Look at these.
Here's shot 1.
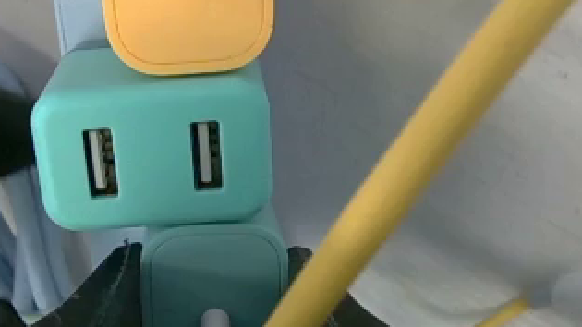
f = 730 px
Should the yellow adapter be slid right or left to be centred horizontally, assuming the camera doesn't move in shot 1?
right
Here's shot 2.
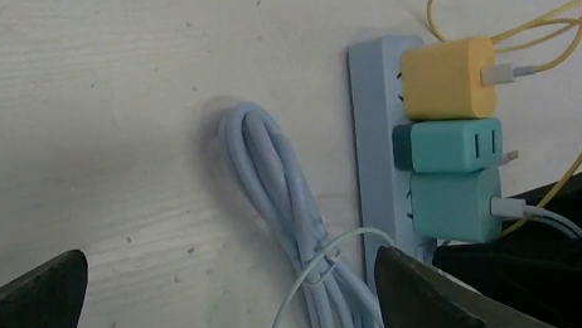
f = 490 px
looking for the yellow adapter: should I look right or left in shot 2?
right
